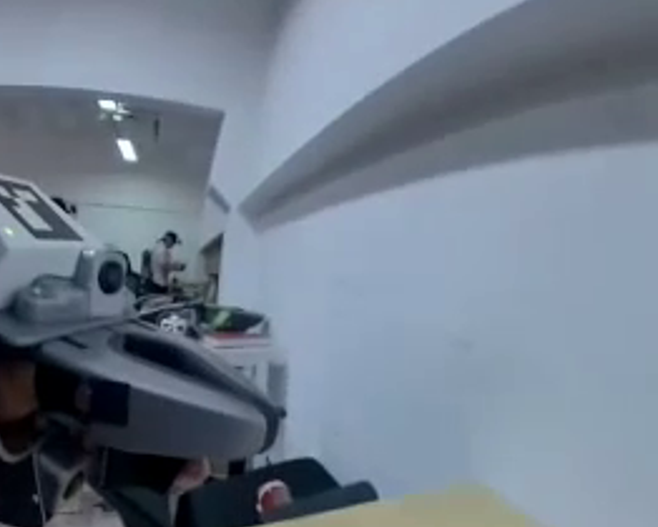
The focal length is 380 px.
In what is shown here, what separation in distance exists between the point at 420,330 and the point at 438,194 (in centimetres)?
29.7

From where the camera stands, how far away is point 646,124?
41.2 cm

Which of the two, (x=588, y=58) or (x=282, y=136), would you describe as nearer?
(x=588, y=58)

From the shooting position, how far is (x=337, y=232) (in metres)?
1.324

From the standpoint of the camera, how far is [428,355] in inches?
30.10

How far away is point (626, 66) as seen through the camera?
1.507 feet

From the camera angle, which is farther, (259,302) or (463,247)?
(259,302)

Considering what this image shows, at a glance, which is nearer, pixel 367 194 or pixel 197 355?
pixel 197 355

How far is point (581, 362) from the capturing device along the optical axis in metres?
0.426

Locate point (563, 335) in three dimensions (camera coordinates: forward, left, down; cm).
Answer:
(46.5, -32.5, 8.6)

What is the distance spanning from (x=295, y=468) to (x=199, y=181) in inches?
172.61

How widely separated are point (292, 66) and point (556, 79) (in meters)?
1.505

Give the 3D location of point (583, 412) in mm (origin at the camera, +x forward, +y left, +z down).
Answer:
(402, -334, 187)

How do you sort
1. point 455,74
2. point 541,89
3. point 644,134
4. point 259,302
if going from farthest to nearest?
1. point 259,302
2. point 455,74
3. point 541,89
4. point 644,134

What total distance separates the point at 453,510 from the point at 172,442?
49.3 centimetres

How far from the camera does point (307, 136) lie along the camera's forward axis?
128.2 centimetres

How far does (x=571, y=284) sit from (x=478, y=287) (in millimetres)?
199

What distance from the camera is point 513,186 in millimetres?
628

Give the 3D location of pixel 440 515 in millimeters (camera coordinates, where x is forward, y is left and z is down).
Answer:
(453, -141, 359)

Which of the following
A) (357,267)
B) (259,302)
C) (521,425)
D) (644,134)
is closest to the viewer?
(644,134)

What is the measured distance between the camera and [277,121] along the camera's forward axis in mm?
1862

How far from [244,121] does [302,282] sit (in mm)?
1645

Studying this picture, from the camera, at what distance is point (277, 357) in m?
1.737
